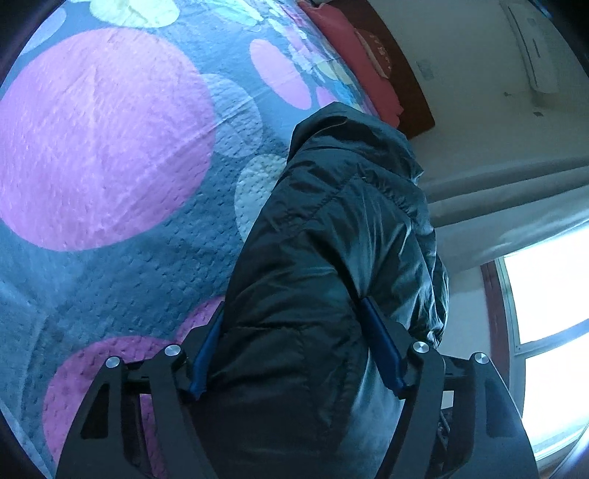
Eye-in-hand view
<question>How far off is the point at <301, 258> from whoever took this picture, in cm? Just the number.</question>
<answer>10.2</answer>
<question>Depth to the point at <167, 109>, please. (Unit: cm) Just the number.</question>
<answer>10.7</answer>
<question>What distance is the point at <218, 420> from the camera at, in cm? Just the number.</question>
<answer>6.7</answer>
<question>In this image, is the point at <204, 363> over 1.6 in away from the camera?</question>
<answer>Yes</answer>
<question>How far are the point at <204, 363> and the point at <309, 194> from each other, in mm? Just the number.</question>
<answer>96</answer>
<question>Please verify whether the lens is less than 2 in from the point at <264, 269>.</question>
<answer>No</answer>
